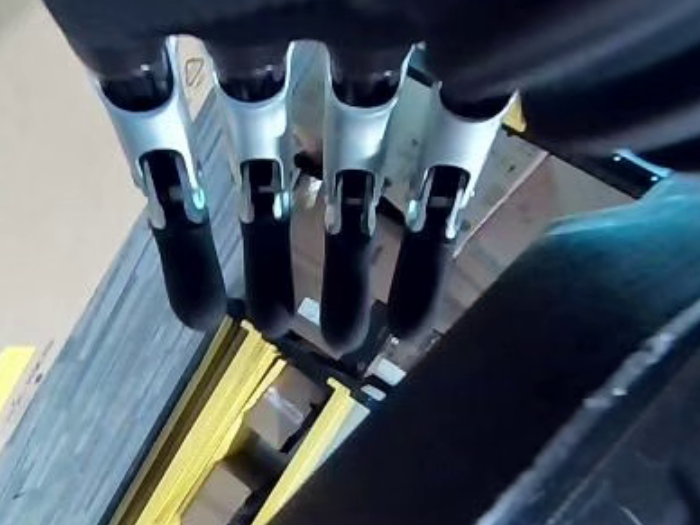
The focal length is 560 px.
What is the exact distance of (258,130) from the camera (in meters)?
0.131

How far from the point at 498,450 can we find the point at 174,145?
0.084 meters

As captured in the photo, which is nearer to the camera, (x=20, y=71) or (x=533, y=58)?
(x=533, y=58)

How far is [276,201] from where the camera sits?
146mm

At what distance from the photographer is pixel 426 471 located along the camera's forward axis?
2.84 inches

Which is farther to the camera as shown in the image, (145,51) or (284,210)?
(284,210)

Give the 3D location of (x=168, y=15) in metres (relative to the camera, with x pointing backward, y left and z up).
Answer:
(-0.071, 0.022, 0.029)

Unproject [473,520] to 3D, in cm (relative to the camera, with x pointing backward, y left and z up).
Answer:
(-6.7, -1.5, -3.2)

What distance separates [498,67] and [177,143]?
0.071 m

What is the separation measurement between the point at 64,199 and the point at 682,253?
0.372 meters

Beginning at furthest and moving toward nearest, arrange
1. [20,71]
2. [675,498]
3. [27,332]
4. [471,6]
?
1. [27,332]
2. [20,71]
3. [675,498]
4. [471,6]

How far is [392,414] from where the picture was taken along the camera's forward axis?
81 mm

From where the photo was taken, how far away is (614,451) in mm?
79

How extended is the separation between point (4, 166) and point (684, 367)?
1.123 ft

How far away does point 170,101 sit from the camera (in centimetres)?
10.7

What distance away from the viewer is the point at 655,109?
7.8 centimetres

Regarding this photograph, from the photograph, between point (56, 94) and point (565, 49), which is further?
point (56, 94)

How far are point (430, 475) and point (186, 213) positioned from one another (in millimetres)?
80

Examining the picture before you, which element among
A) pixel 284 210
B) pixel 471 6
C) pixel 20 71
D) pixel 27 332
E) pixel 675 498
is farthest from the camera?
pixel 27 332

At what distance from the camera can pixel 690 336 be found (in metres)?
0.079

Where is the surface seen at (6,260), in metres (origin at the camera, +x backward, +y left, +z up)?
(-0.349, 0.219, 0.002)

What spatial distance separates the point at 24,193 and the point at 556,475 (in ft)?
1.166

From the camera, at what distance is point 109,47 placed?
0.081 meters
